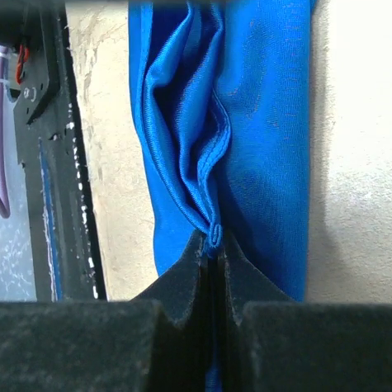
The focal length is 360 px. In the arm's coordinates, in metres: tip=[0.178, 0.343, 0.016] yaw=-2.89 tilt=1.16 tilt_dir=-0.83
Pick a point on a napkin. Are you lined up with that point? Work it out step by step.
Napkin: at (257, 120)
Spot straight below the gripper: (227, 236)
Error right in the image ≈ 0.025 m
Error up in the image ≈ 0.044 m
Image right, in the arm's axes = (cos(yaw), sin(yaw)) = (cos(-2.89), sin(-2.89)) = (-0.969, -0.249)
Image up, in the arm's axes = (-sin(yaw), cos(yaw)) = (0.249, -0.969)
Move = error right × image right + error up × image up = 0.025 × (-0.969, -0.249) + 0.044 × (0.249, -0.969) = (-0.013, -0.049) m
Goal = tip + move = (0.178, 0.343) + (-0.013, -0.049) = (0.165, 0.294) m
Length of the move = √((-0.013)² + (-0.049)²) = 0.051 m
Lined up (within 0.02 m)? 0.051 ≥ 0.02, so no
